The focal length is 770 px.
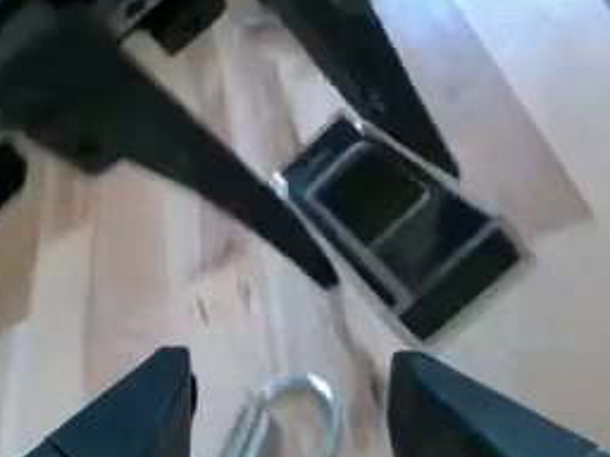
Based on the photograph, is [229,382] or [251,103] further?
[251,103]

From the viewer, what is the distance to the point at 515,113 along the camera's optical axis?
13.48 inches

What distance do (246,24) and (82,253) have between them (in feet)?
0.597

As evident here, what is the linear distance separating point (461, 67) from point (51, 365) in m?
0.243

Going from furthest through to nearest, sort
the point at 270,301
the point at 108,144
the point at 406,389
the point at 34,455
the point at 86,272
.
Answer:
the point at 86,272, the point at 270,301, the point at 108,144, the point at 406,389, the point at 34,455

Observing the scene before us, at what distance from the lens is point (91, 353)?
361mm

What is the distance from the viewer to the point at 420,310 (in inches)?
5.20

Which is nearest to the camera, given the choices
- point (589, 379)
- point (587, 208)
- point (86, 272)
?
point (589, 379)

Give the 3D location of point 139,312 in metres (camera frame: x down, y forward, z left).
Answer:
(0.041, 0.364, 0.080)

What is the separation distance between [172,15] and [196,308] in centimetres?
17.8

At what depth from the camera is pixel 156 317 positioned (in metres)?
0.357

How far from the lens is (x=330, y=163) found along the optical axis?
0.567 ft

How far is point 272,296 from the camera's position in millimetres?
335

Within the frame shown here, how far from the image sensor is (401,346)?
291mm

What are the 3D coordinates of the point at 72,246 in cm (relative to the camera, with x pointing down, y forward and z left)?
(1.0, 42.3, 13.2)

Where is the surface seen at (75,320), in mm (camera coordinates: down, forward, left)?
(47, 382, 118)

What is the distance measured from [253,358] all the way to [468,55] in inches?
6.97

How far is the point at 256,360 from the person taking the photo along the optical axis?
0.315m

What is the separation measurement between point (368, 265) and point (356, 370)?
0.514ft

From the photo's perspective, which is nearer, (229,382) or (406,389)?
(406,389)

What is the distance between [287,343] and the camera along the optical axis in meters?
0.314

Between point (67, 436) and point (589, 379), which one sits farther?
point (589, 379)
